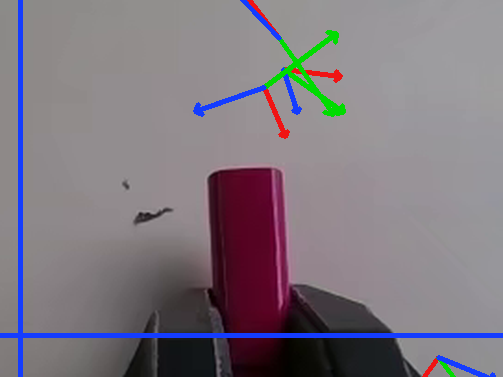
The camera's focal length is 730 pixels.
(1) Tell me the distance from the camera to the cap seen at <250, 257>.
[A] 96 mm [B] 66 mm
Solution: [A] 96 mm
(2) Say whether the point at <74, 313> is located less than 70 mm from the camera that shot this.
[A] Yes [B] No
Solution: [B] No
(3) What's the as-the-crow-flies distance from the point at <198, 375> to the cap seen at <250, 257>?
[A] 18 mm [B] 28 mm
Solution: [B] 28 mm
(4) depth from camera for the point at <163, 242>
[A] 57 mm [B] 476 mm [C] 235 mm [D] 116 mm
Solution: [D] 116 mm
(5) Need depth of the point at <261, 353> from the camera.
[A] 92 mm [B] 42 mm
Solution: [A] 92 mm
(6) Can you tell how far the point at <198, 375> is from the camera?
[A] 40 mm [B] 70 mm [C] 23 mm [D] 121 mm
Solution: [B] 70 mm
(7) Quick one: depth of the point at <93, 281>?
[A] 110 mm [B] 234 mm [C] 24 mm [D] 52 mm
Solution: [A] 110 mm
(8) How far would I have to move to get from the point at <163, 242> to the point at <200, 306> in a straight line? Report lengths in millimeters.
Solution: 27 mm
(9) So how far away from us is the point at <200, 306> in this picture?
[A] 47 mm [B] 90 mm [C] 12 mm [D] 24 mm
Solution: [B] 90 mm
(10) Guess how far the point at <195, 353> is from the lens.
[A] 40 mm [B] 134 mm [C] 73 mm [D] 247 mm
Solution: [C] 73 mm
